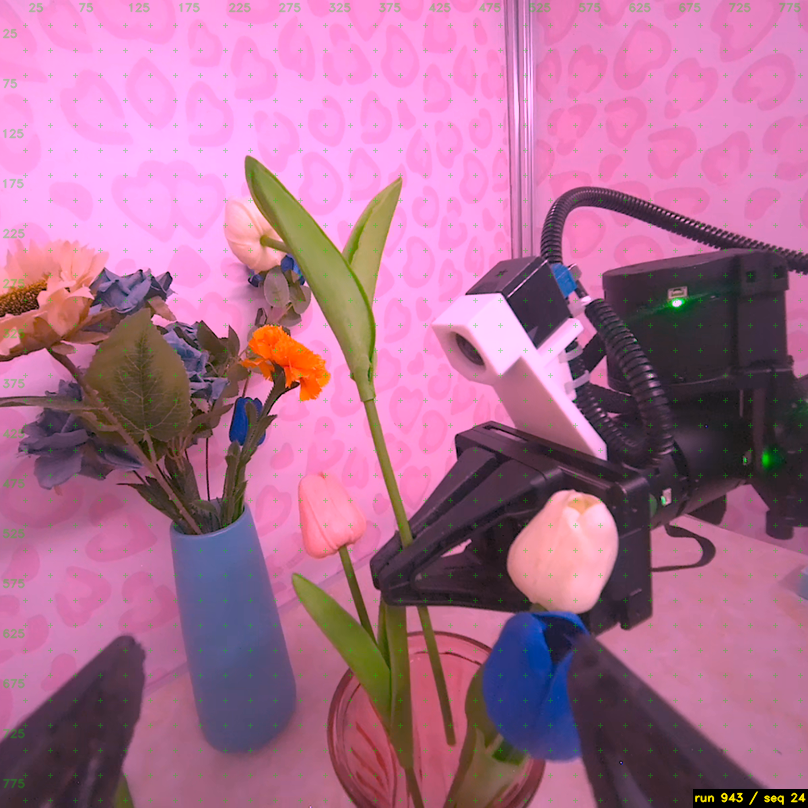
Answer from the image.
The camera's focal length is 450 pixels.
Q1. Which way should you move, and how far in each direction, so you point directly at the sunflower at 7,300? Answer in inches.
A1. left: 7.2 inches; up: 1.0 inches

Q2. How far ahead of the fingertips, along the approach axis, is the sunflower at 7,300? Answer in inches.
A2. about 7.2 inches

